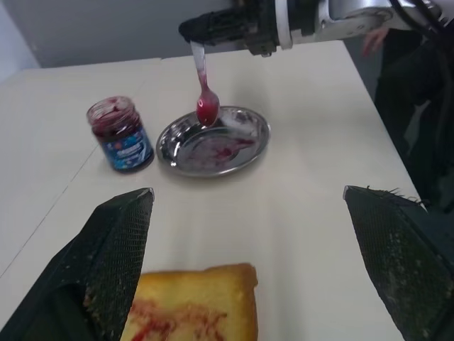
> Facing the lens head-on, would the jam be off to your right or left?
right
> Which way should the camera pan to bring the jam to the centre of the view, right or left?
left
